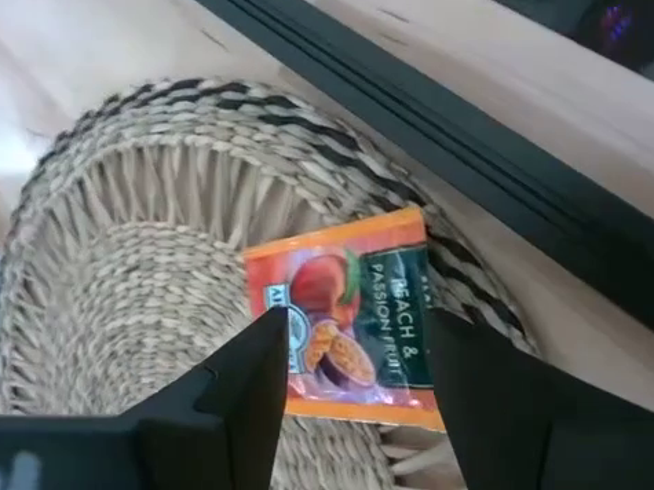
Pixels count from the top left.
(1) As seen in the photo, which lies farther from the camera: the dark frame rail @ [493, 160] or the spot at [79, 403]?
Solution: spot at [79, 403]
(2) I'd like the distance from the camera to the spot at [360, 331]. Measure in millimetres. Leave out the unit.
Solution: 143
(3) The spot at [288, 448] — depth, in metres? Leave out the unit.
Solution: 0.171
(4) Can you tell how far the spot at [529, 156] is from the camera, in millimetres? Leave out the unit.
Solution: 113
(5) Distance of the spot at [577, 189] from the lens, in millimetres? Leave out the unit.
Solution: 107
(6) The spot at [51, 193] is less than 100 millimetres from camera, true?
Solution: no
